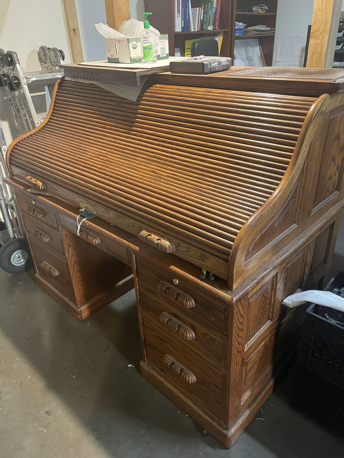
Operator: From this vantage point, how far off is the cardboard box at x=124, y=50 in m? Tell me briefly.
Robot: 1.91 m.
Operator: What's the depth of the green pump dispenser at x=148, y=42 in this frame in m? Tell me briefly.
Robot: 1.88 m from the camera.
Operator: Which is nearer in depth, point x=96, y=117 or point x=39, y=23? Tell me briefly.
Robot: Point x=96, y=117.
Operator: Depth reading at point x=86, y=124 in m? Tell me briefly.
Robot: It's about 1.99 m away.
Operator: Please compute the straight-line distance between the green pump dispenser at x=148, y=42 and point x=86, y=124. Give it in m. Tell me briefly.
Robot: It's about 0.41 m.
